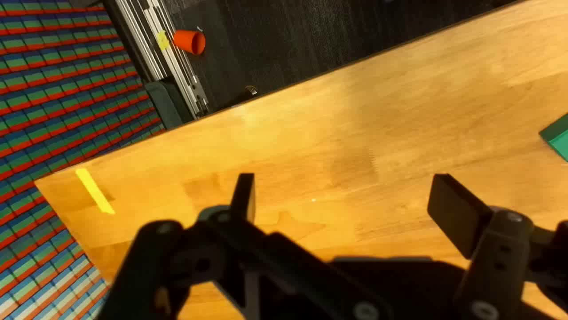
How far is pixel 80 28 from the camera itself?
908 millimetres

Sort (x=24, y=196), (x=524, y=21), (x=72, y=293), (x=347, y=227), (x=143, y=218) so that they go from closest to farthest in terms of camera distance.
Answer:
(x=524, y=21), (x=347, y=227), (x=143, y=218), (x=24, y=196), (x=72, y=293)

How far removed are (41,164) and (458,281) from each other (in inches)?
34.95

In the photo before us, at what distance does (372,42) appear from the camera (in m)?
1.006

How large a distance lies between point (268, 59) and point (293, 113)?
0.783 meters

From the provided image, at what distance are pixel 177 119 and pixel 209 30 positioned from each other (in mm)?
329

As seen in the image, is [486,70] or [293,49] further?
[293,49]

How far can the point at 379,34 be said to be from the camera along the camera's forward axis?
0.992 metres

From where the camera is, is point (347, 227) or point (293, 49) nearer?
point (347, 227)

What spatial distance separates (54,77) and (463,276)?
0.983 m

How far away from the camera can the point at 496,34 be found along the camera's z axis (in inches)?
11.86

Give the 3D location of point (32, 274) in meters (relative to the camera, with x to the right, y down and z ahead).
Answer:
(-0.527, 0.236, 0.681)

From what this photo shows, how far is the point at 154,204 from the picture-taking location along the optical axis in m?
0.495

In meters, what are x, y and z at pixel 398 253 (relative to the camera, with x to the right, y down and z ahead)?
(0.147, 0.120, 0.423)

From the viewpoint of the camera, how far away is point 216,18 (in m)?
1.090

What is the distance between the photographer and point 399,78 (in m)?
0.338

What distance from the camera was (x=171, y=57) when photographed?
1.123m

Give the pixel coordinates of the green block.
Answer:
[560,137]
